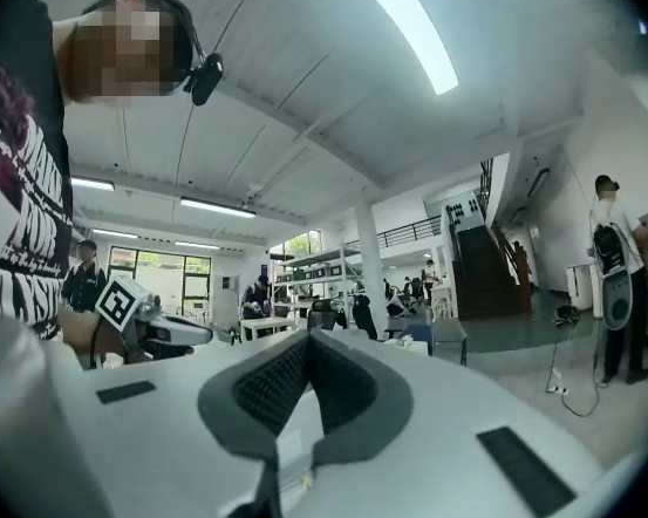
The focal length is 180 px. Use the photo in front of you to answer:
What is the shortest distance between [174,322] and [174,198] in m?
2.924

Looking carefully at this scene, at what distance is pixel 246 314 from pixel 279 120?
3.119m

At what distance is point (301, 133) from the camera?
4.570ft

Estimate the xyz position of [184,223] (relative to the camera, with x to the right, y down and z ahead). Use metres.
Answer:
(-3.267, -0.797, 3.394)

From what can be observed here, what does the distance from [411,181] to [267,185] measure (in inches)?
86.21

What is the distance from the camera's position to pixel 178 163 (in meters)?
1.667

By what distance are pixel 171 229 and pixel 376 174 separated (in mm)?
4550

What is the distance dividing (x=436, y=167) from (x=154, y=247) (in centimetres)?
706.8

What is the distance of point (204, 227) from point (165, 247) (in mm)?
2005

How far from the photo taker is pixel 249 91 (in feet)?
3.440

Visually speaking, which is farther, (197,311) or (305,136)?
(197,311)

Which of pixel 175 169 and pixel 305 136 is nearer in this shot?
pixel 305 136

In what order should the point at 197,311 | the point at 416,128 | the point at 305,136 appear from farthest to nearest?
the point at 197,311
the point at 416,128
the point at 305,136

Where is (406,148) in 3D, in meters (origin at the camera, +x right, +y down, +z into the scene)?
(1.070, -1.387, 1.915)

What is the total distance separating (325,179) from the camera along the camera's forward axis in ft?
8.312

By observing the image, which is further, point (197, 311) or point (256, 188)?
point (197, 311)

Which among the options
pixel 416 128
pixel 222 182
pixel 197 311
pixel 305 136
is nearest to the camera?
pixel 305 136

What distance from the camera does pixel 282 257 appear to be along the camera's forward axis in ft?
19.078

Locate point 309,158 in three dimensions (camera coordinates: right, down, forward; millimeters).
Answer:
(-167, -1272, 2035)

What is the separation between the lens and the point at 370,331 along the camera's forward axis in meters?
2.326

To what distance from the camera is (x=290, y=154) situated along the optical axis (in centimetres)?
189.9

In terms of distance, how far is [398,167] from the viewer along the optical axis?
7.548 ft

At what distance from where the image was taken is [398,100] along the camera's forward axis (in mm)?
1250
